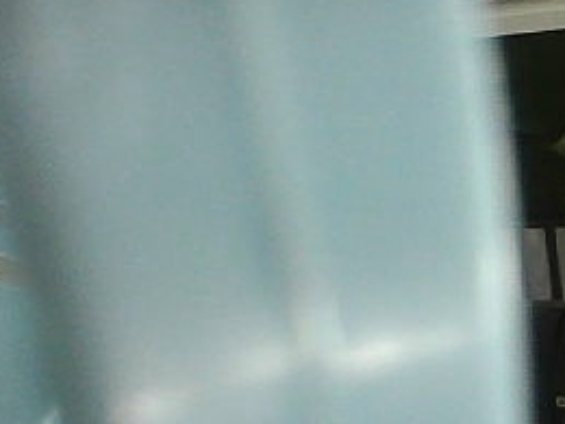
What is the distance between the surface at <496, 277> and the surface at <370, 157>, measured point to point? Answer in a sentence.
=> Going straight from the surface at <496, 277> to the surface at <370, 157> covers 1.0 centimetres.
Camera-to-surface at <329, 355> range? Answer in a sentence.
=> The image puts the surface at <329, 355> at a depth of 5.8 centimetres.
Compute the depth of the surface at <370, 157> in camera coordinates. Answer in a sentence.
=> In camera coordinates, the surface at <370, 157> has a depth of 5.9 centimetres.
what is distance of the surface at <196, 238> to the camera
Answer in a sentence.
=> From where the picture was taken, the surface at <196, 238> is about 5.6 centimetres away.
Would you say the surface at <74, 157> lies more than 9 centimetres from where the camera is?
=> No.
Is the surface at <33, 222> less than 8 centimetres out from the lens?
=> Yes.
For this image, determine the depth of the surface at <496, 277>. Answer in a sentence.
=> Relative to the camera, the surface at <496, 277> sits at a depth of 6.1 centimetres.
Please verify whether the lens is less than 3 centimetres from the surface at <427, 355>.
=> No.
